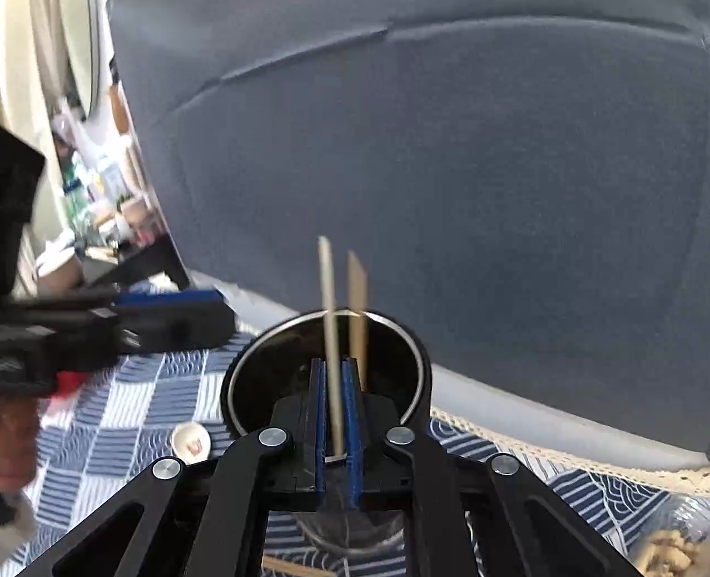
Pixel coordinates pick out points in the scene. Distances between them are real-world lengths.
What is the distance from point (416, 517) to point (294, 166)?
308 millimetres

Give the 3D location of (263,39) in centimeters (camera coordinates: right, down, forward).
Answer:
(-7.6, -22.3, 24.0)

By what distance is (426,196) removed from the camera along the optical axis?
0.243m

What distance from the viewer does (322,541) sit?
0.207 m

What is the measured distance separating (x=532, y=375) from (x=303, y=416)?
0.818ft

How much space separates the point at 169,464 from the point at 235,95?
349 mm

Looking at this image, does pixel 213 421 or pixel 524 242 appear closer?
pixel 524 242

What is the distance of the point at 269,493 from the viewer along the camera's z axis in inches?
2.59

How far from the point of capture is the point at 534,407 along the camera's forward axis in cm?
27.9

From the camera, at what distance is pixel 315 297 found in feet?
1.353

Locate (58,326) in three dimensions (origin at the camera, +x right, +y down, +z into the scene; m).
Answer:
(-0.089, 0.012, 0.074)

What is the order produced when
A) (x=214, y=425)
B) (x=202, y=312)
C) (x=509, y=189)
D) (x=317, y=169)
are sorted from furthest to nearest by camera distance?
(x=214, y=425), (x=317, y=169), (x=509, y=189), (x=202, y=312)

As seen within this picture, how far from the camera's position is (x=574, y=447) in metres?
0.240

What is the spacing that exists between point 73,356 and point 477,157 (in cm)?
23.2

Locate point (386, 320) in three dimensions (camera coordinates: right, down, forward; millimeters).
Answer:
(17, 18, 189)

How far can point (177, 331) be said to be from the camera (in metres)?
0.106

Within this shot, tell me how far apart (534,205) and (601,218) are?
1.84 inches

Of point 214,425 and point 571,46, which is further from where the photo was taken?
point 214,425

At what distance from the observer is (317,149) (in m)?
0.280

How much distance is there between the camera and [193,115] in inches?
14.33

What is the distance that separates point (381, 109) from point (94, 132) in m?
0.982

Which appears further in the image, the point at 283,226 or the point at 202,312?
the point at 283,226

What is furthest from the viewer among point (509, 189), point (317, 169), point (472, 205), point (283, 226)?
point (283, 226)
